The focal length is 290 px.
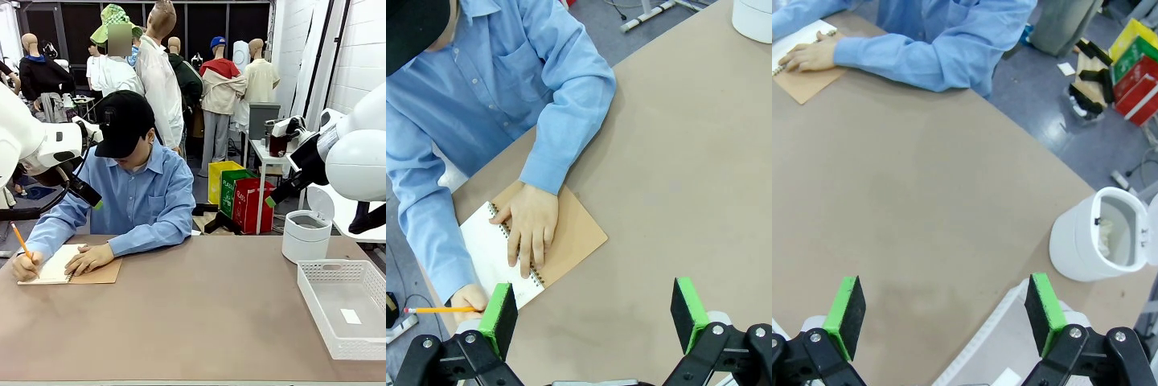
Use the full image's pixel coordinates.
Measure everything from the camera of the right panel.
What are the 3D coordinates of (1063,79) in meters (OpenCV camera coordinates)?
(0.738, -0.840, 1.988)

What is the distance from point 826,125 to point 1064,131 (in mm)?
1594

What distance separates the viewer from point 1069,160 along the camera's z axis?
171.5cm

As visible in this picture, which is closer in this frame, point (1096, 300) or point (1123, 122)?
point (1096, 300)

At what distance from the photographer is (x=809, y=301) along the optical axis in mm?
405

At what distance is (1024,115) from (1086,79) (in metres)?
0.72

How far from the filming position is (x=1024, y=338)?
0.46 metres

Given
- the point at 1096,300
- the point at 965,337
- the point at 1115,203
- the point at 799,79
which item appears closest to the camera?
the point at 965,337

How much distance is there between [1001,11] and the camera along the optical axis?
0.52m

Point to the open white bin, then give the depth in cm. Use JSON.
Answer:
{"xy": [1086, 242], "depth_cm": 40.4}

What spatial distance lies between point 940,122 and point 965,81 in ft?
0.36

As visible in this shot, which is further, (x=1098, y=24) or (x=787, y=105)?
(x=1098, y=24)

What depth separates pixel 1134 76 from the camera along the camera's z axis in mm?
1789

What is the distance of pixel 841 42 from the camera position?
54.0cm

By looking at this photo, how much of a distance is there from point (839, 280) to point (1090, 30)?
3.08m

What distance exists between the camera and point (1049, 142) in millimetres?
1735

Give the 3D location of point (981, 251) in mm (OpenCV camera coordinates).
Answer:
(29, 100, 494)

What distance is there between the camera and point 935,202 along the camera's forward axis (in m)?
0.51
